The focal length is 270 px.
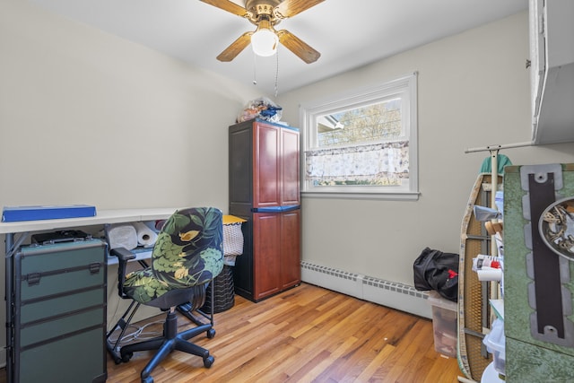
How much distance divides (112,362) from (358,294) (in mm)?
2124

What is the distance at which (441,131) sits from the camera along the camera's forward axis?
230 centimetres

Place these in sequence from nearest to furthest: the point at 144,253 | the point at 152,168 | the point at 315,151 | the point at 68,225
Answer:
1. the point at 68,225
2. the point at 144,253
3. the point at 152,168
4. the point at 315,151

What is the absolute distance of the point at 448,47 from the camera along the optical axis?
227 cm

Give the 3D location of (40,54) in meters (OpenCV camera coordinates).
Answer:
(-1.73, -0.96, 1.88)

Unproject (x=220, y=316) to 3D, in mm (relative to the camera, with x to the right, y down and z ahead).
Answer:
(-601, 1122, 2414)

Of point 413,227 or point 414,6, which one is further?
point 413,227

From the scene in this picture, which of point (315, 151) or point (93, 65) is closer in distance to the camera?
point (93, 65)

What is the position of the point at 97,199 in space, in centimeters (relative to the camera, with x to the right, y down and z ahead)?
(-149, 6, 210)

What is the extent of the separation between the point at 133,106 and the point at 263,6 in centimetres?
142

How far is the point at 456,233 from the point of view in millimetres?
2232

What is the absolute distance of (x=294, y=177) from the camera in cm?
316

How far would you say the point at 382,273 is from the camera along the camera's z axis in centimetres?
264

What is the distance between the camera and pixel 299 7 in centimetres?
161

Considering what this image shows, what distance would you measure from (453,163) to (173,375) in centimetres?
256

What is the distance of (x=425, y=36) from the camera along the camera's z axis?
225 centimetres

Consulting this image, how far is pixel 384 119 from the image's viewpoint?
2.72 metres

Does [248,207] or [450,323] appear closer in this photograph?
[450,323]

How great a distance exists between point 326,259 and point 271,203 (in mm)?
927

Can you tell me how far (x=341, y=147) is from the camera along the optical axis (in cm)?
296

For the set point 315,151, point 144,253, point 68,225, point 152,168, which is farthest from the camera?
point 315,151

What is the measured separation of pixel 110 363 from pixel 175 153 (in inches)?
67.6

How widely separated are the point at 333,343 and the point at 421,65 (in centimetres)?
245
